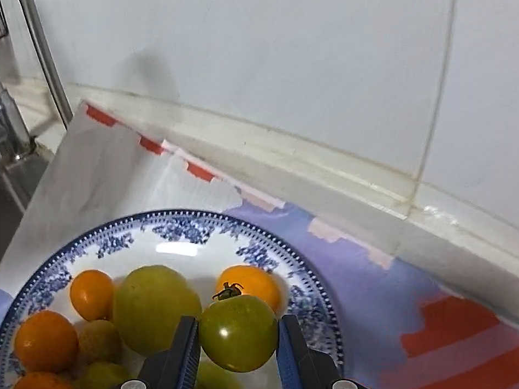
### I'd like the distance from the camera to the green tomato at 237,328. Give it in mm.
111 mm

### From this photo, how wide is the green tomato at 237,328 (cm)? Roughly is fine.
3 cm

